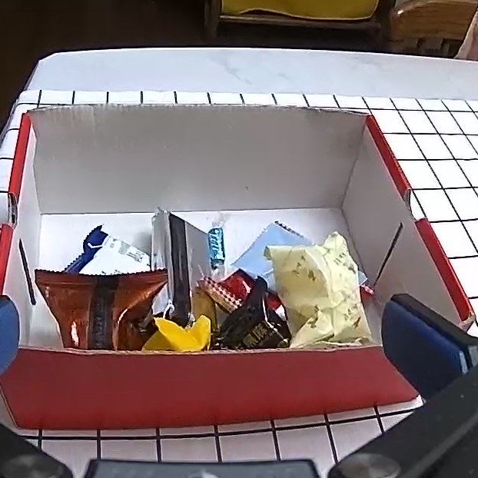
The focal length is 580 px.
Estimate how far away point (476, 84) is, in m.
0.741
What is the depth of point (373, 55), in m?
0.772
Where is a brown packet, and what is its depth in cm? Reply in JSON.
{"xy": [97, 305], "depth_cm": 35.5}
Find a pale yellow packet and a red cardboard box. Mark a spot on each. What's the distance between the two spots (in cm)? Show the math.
Pale yellow packet: at (320, 290), depth ~ 33.4 cm
Red cardboard box: at (208, 390), depth ~ 30.8 cm
Difference across the image ~ 8.5 cm
Depth difference = 33.4 - 30.8 = 2.6 cm
Total distance = sqrt(difference across the image**2 + depth difference**2) = sqrt(8.5**2 + 2.6**2) = 8.9 cm
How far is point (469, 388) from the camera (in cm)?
7.6
